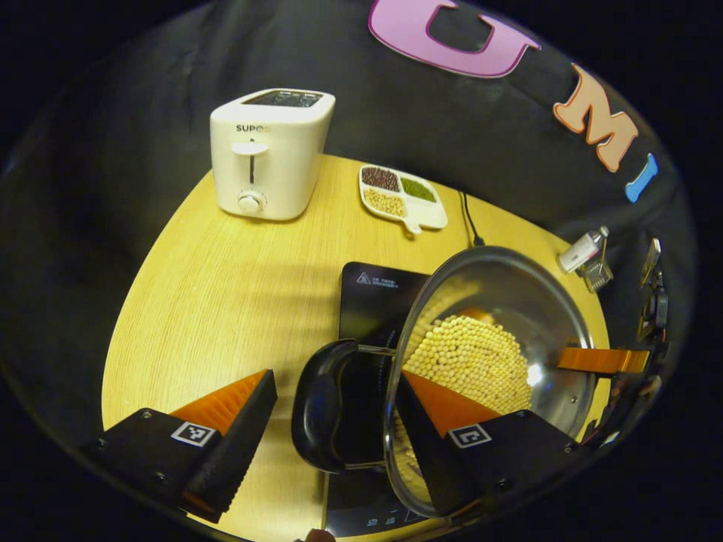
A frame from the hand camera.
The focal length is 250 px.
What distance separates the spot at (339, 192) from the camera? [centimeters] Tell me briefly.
The spot at (339, 192) sits about 36.1 centimetres away.
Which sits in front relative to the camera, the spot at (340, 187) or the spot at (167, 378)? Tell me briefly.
the spot at (167, 378)
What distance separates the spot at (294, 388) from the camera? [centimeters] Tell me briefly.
Roughly 18.0 centimetres from the viewpoint.
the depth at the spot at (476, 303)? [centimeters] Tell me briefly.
About 21.8 centimetres.
